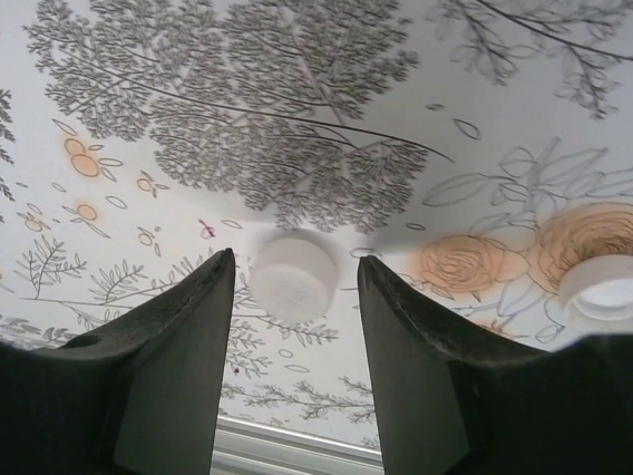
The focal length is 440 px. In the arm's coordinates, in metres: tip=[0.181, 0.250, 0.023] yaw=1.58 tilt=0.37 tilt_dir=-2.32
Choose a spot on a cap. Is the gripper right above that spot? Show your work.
Cap: at (294, 280)
Where the gripper would land: (304, 241)
Offset right in the picture ≈ -0.001 m
Offset up in the picture ≈ -0.012 m
Picture right, in the arm's axes = (cos(yaw), sin(yaw)) = (cos(1.58), sin(1.58)) = (-0.009, 1.000)
Picture up, in the arm's axes = (-sin(yaw), cos(yaw)) = (-1.000, -0.009)
Move = offset right · picture right + offset up · picture up = -0.001 · (-0.009, 1.000) + (-0.012) · (-1.000, -0.009) = (0.012, -0.001) m
New position = tip + move = (0.181, 0.250) + (0.012, -0.001) = (0.193, 0.249) m
Length of the move = √(0.012² + (-0.001)²) = 0.012 m
Lined up (within 0.02 m)? 0.012 < 0.02, so yes
